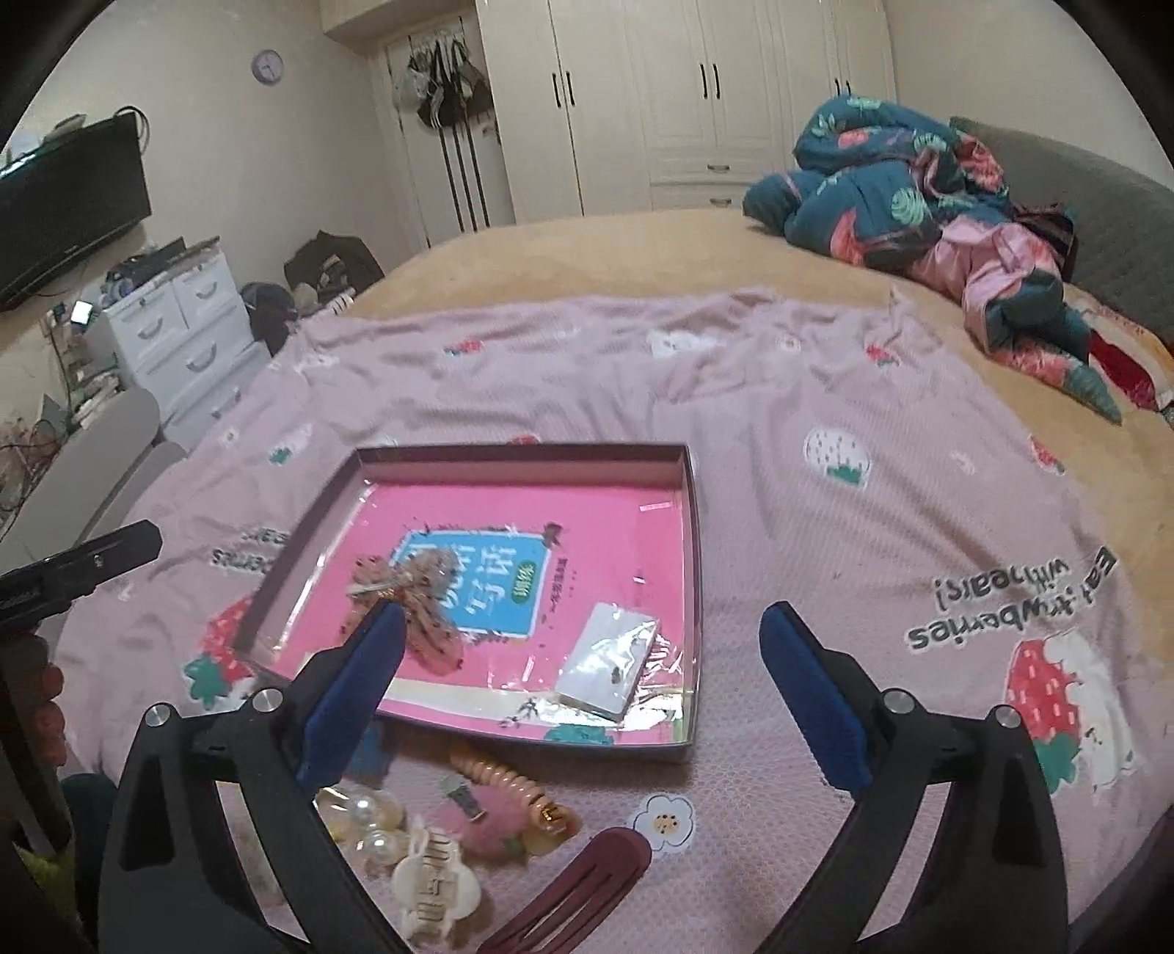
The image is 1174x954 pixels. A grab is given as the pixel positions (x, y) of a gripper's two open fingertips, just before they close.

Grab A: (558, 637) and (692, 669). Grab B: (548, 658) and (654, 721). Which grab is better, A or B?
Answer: B

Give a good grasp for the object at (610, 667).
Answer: [[586, 729], [616, 599]]

